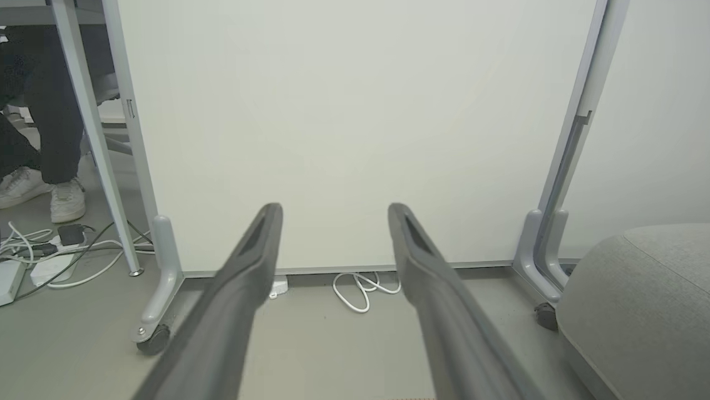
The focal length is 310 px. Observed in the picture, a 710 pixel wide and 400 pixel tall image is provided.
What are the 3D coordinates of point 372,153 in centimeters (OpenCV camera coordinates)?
(4.1, -10.8, 71.1)

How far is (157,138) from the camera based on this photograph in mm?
640

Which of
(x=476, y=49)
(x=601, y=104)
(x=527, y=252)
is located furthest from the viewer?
(x=527, y=252)

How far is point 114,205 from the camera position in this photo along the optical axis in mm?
808

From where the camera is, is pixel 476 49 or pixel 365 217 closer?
pixel 476 49

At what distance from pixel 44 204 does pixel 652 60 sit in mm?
2218

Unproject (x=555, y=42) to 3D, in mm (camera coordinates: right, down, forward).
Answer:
(436, -341, 652)

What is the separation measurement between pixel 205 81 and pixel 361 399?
0.703 metres

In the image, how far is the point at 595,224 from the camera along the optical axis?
2.885 ft

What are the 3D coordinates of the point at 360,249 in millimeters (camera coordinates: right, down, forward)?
(16, 132, 820)

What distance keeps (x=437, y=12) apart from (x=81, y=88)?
2.802ft

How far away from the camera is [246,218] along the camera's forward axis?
74.2 cm

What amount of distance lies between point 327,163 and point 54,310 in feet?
2.647

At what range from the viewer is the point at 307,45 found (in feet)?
1.965

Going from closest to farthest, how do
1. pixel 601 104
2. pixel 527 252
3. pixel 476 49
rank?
pixel 476 49 < pixel 601 104 < pixel 527 252

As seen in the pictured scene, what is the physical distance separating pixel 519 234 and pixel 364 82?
0.598 m

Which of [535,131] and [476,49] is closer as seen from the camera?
[476,49]

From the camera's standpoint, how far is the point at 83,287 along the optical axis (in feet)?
2.695

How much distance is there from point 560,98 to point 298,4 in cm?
61.9

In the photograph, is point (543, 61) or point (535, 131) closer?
point (543, 61)

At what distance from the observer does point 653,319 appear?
0.442 m

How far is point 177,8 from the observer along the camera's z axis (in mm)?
544

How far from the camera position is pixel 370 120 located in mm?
677
